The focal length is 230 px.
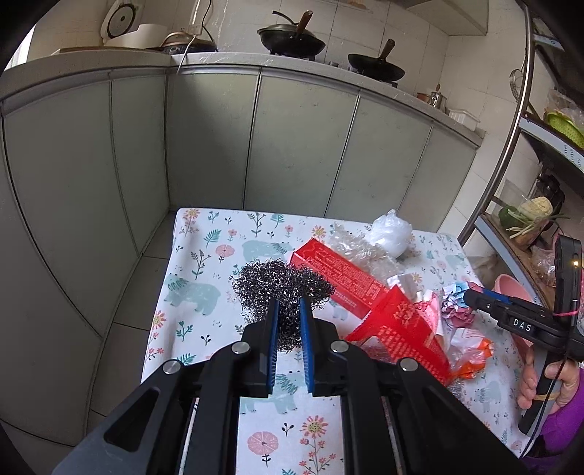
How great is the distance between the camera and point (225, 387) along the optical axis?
0.05m

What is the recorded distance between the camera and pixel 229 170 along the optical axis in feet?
3.00

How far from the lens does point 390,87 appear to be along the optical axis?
2.209 ft

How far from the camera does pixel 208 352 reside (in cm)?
17.0

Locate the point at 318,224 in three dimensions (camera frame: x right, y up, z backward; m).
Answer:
(0.041, 0.035, -0.325)

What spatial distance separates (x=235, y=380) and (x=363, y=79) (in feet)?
3.18

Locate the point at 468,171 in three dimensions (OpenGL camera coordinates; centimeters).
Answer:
(101.4, 44.0, -92.6)

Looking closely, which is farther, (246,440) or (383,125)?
(383,125)

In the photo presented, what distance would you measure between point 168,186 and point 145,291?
0.52m

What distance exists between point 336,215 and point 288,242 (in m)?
0.87

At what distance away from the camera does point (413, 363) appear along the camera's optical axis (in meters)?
0.06

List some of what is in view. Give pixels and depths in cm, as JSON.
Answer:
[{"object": "ball", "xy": [456, 307], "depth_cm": 20.6}, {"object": "long red carton", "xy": [339, 274], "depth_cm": 23.6}, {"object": "table", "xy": [204, 256], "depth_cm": 25.1}, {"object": "torn red wrapper", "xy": [405, 333], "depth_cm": 15.3}]

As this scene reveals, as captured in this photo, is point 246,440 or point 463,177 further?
point 463,177

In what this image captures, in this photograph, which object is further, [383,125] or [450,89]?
[450,89]

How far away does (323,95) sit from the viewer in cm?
72.2

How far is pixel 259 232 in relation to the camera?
0.29 metres

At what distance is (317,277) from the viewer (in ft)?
0.47

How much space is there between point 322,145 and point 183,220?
76.2 centimetres
